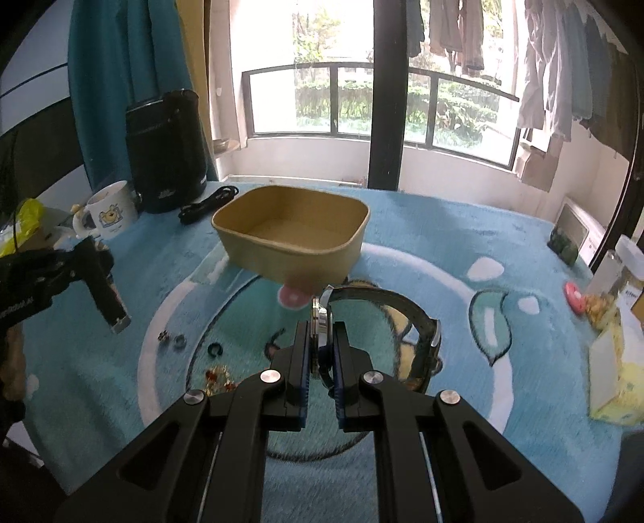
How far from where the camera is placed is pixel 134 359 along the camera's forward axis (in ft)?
0.57

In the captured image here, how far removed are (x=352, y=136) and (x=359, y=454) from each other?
1.94 metres

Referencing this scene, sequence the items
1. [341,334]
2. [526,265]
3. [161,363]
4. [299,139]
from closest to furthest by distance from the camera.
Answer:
1. [341,334]
2. [161,363]
3. [526,265]
4. [299,139]

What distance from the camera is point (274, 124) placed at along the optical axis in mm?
1797

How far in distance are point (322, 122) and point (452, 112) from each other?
1006 mm

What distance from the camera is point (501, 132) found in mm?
1304

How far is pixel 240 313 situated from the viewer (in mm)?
222

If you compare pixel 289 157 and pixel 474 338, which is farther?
pixel 289 157

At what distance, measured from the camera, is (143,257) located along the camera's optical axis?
291 millimetres

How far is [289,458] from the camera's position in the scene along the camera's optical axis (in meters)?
0.12

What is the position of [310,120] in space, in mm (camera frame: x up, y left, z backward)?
(1153, 69, -1711)

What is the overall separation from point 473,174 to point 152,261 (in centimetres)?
195.6

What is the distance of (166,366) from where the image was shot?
17.4 cm

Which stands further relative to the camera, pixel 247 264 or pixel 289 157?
pixel 289 157

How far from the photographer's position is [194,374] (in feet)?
0.56

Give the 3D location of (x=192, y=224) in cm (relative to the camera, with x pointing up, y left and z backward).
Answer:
(6.7, 20.1, -35.1)

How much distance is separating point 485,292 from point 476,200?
1.82m

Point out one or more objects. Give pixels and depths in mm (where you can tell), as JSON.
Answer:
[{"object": "open brown paper box", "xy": [290, 233], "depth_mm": 309}, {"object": "jar", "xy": [627, 267]}, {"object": "black ring", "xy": [215, 350]}, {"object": "dark looped strap", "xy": [403, 306], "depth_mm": 131}, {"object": "yellow packet", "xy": [616, 370]}, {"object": "red bead bracelet", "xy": [217, 378]}]
